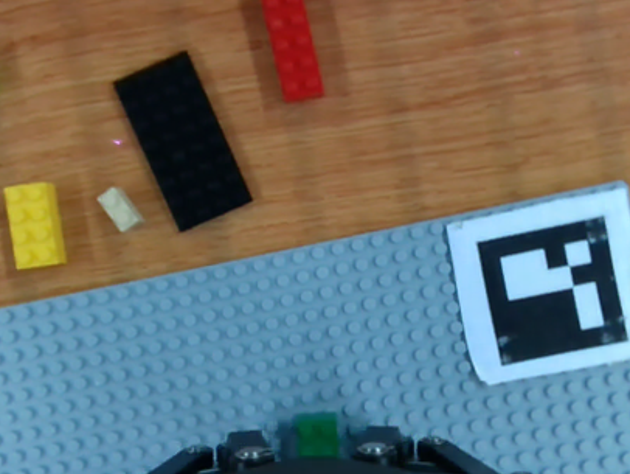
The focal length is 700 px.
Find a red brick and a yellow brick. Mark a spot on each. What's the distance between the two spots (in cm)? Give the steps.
Red brick: pixel (287, 33), depth ≈ 26.6 cm
Yellow brick: pixel (33, 226), depth ≈ 27.2 cm
Offset in the image plane ≈ 12.3 cm
Depth offset = 27.2 - 26.6 = 0.6 cm
Straight-line distance = sqrt(offset in the image plane^2 + depth offset^2) = sqrt(12.3^2 + 0.6^2) = 12.3 cm
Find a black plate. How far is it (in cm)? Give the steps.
Location: (183, 139)
Edge pixels: (149, 66), (216, 216)
Apparent size = sqrt((216 - 149)^2 + (216 - 66)^2) = 164 px
True size ≈ 6.4 cm
Distance = focal length * true size / apparent size = 700 * 6.4 / 164 = 27.3 cm
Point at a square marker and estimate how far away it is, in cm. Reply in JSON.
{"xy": [557, 296], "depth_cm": 27.6}
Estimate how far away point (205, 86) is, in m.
0.28
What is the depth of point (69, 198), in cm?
28.2
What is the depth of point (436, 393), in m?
0.28
